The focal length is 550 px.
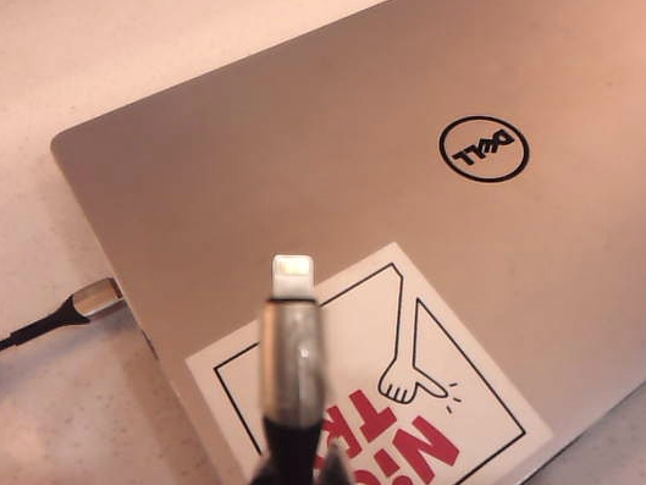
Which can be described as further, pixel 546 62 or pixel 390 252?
pixel 546 62

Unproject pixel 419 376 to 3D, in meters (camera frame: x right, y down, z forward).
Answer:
(0.034, 0.047, 0.191)

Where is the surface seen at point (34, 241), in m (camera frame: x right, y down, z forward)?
(-0.126, -0.001, 0.253)

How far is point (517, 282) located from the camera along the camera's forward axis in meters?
0.21

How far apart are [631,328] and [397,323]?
0.09m

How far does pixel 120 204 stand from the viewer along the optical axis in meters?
0.24

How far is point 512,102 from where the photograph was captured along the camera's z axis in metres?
0.26

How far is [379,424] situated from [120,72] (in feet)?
0.78

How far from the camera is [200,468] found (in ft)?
0.65

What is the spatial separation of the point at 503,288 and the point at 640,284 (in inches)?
2.09

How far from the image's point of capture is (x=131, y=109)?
26.6 cm

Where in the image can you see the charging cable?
(292, 352)

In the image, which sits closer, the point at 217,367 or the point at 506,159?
the point at 217,367

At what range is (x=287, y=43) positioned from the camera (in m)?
0.29

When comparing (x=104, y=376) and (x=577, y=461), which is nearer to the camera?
(x=577, y=461)

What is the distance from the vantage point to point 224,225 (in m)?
0.23

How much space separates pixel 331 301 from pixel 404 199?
0.06 m

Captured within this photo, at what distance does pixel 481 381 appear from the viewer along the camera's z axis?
0.19m
